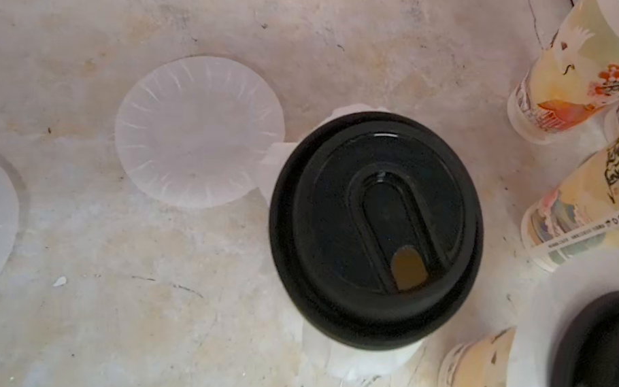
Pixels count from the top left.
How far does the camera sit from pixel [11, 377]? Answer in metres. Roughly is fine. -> 0.32 m
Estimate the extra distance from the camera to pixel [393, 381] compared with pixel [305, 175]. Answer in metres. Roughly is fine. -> 0.16 m
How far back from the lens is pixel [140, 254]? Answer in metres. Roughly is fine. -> 0.35 m
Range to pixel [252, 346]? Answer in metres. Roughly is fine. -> 0.34 m
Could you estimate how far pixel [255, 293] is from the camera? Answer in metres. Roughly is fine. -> 0.35 m
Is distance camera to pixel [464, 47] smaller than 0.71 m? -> yes
